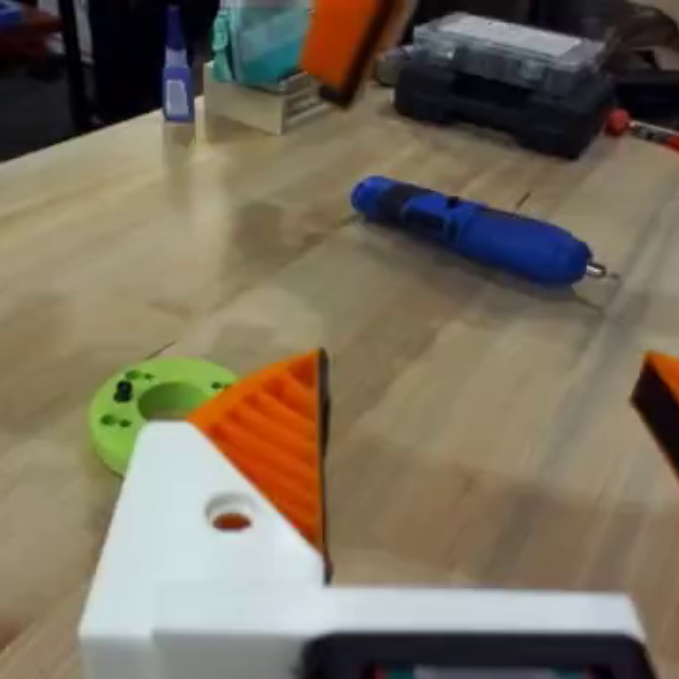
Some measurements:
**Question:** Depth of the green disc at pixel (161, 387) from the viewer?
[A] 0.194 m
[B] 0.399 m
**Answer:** B

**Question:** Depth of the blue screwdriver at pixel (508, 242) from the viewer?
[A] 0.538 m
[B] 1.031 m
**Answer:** A

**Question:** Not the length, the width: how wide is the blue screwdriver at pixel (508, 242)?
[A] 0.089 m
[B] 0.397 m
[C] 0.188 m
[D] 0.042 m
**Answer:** D

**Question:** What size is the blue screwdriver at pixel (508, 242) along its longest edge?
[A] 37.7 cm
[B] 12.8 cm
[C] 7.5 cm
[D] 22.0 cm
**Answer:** D

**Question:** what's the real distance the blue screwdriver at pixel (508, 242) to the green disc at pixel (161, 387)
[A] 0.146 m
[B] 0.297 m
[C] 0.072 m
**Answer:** B

